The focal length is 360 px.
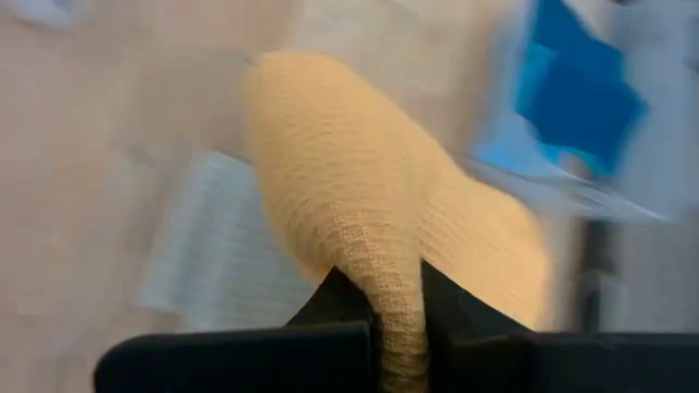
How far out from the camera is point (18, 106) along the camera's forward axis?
0.205 m

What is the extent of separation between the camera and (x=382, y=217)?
3.33 inches

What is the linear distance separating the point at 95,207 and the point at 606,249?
0.409 m

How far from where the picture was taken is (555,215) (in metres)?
0.322

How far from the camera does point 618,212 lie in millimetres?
258

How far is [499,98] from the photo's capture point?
0.901 ft

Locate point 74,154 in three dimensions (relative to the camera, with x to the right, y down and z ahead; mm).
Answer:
(-167, -28, 211)

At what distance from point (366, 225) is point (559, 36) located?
0.324m

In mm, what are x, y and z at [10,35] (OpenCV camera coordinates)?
(-203, -98, 209)

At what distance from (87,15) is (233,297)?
0.204 metres

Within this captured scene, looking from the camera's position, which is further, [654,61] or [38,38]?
[654,61]

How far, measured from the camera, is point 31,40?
21.2cm

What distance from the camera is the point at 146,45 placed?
0.233m

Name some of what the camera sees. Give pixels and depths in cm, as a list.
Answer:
- yellow cloth (395, 311): 6.8 cm

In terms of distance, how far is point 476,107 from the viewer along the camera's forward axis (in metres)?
0.312

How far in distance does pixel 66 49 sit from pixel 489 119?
29.4 centimetres

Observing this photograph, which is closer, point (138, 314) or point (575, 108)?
point (138, 314)

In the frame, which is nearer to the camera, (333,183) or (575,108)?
(333,183)
